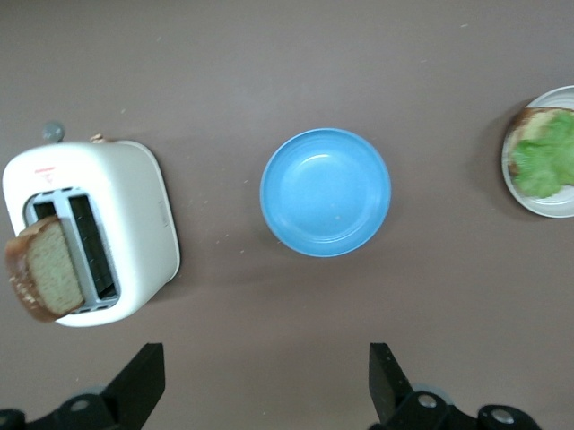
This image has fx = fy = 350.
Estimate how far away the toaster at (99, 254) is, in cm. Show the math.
Actual span ≈ 21.7 cm
Edges: (72, 142), (116, 320)
Apparent span = √((116 - 72)² + (320 - 142)²) = 183 px
Distance = focal length × actual span / apparent span = 350 × 21.7 / 183 = 41.5 cm
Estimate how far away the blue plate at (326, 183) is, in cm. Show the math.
Actual span ≈ 20.1 cm
Edges: (260, 192), (390, 192)
Apparent span = 390 - 260 = 130 px
Distance = focal length × actual span / apparent span = 350 × 20.1 / 130 = 54.1 cm
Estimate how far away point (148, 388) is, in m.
0.133
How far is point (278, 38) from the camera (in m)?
0.514
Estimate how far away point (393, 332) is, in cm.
60.4
